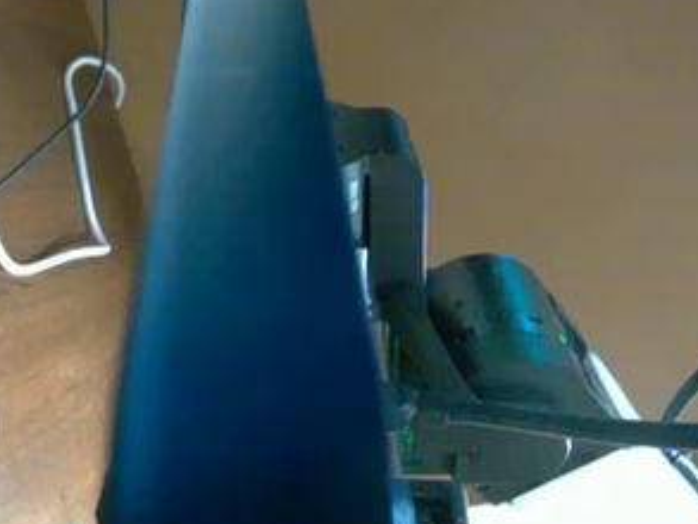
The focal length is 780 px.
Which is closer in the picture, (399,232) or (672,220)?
(399,232)

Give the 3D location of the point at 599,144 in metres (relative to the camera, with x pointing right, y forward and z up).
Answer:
(0.286, 0.935, 0.137)

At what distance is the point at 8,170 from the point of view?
2.186 feet

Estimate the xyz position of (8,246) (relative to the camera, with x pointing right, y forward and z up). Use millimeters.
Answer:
(-292, 633, 13)

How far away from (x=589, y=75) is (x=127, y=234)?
1.881 feet

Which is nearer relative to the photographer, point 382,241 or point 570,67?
point 382,241

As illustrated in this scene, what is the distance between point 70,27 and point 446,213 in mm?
504

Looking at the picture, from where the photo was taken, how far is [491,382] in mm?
262

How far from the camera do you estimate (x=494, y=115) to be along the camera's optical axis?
0.943 meters

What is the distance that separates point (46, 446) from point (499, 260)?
0.458 m

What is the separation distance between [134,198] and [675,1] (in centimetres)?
67.8

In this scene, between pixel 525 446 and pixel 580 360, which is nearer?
pixel 525 446

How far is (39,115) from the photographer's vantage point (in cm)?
75.4

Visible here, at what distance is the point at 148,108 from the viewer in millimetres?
999

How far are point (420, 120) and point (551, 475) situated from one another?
2.340 feet

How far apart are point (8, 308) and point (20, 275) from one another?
0.131ft

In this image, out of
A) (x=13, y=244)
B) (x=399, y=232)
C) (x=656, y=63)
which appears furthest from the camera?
(x=656, y=63)

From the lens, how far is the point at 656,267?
93.9cm

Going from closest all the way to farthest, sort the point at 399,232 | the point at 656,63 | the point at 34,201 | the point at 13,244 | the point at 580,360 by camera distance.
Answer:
the point at 399,232, the point at 580,360, the point at 13,244, the point at 34,201, the point at 656,63

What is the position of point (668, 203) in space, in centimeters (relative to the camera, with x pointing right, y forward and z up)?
(36.2, 93.4, 6.7)

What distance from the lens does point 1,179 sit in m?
0.648

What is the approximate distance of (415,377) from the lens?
26.4 cm

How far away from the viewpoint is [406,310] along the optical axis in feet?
0.875
